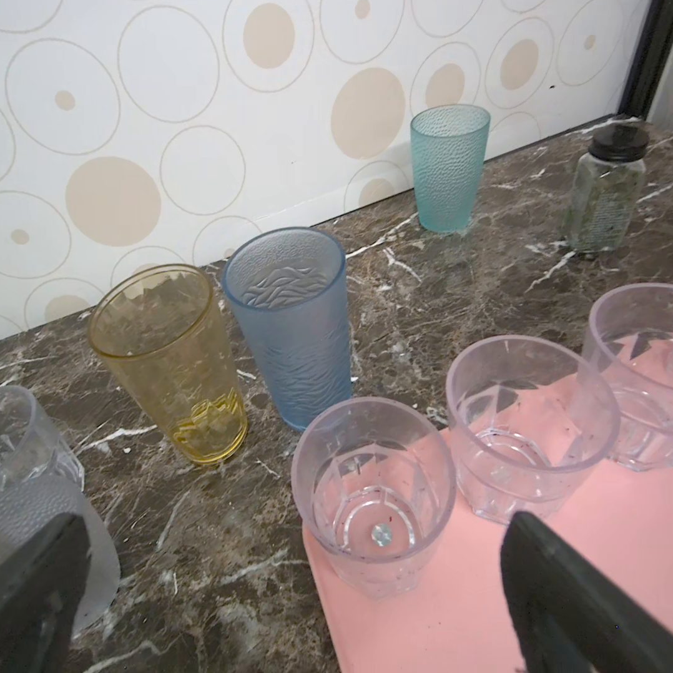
To give the black lid more sideways clearance from the teal tumbler at 441,145, which way should the black lid be slid in the image, left or right?
right
Where would the teal tumbler at 441,145 land, bottom or top, once the image is given a quarter-turn clockwise?
bottom
Seen from the reverse side of a transparent slide of this photo, which side of the tall amber tumbler at 157,355 is the black lid on: right or left?
left
Relative to the black lid, does the tall amber tumbler at 157,355 belong to the background or the foreground of the shot?
the foreground
Would the tall amber tumbler at 157,355 need a longer hook than the teal tumbler at 441,145 to pull it in to the camera?
no
